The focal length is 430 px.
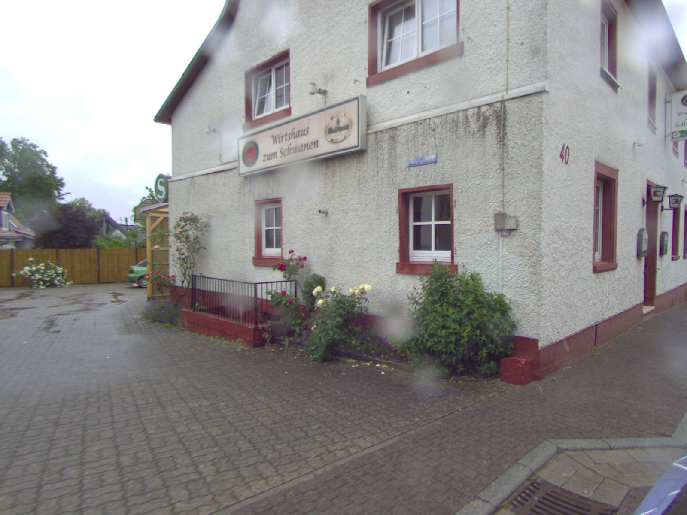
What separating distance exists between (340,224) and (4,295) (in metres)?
17.4

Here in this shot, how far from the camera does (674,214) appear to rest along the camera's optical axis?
35.6 feet

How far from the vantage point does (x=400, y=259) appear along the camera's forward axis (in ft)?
20.6

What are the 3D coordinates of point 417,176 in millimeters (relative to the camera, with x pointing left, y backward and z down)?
(-1046, -5958, -1099)

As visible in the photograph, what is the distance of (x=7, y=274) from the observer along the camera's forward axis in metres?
21.4

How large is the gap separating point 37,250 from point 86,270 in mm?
2378

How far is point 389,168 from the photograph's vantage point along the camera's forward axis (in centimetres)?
629

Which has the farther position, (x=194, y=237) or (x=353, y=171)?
(x=194, y=237)

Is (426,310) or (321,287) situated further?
(321,287)

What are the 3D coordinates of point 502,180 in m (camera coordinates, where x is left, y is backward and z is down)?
(-1.91, -5.11, -0.89)

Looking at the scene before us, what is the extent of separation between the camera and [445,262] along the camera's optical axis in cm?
586

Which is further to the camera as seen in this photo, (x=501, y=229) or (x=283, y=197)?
(x=283, y=197)

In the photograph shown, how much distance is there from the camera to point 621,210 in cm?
722

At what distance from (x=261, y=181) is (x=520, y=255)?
5498 mm

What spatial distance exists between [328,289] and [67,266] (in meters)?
21.0

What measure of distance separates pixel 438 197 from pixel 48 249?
23.8 meters

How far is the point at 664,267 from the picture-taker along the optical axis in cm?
1002

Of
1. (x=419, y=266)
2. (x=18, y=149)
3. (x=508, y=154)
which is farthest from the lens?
(x=18, y=149)

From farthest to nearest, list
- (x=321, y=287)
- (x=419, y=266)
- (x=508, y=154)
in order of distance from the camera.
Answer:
(x=321, y=287)
(x=419, y=266)
(x=508, y=154)

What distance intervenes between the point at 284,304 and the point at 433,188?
3019 millimetres

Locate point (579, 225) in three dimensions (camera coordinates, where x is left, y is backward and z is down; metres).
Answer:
(-3.13, -5.65, -0.40)

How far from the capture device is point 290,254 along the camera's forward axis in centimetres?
773

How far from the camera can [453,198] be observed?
5544 millimetres
